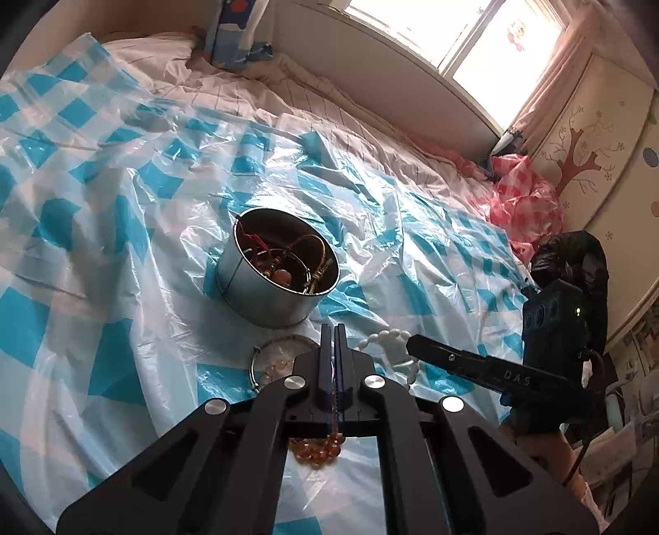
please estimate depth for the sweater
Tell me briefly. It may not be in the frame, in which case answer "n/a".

n/a

Any round metal tin in view? (yes/no)

Yes.

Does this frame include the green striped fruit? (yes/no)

No.

From the camera's viewpoint, is pixel (129, 190) closer in than the crinkled blue-and-white checked plastic sheet located at (123, 230)? (yes/no)
It may not be in the frame, in which case answer "n/a".

No.

